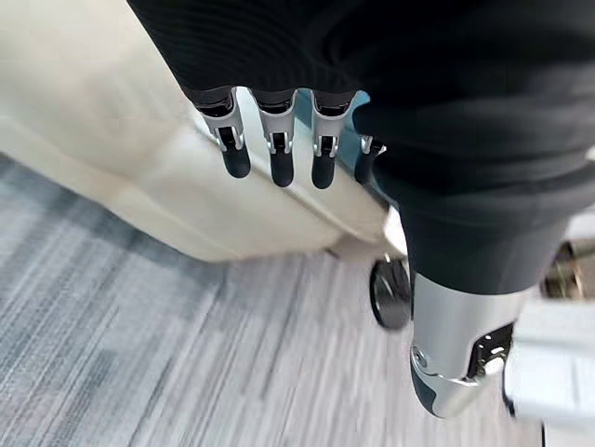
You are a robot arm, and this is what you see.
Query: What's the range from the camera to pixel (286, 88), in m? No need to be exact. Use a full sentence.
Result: The estimated depth of pixel (286, 88) from the camera is 0.08 meters.
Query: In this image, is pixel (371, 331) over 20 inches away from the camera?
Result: Yes
